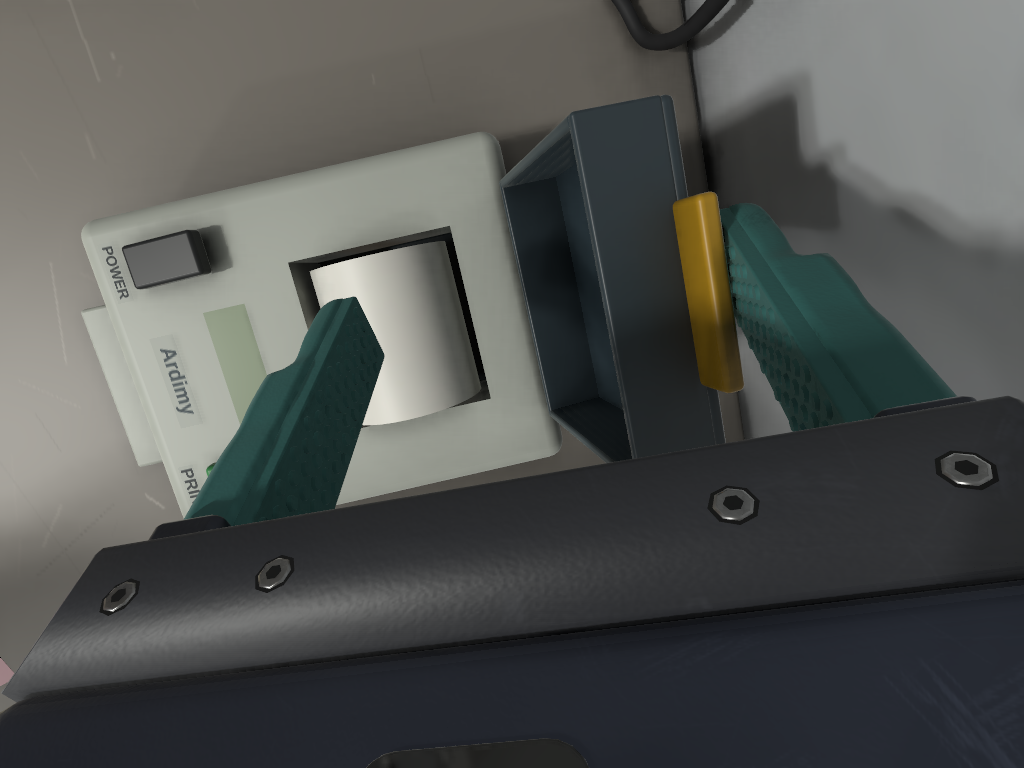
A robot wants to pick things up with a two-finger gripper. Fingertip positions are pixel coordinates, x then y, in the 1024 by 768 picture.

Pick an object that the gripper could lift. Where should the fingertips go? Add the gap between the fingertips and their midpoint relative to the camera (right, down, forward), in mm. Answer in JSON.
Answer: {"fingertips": [[154, 205], [187, 312]], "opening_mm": 39, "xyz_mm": [-124, -45, 217]}

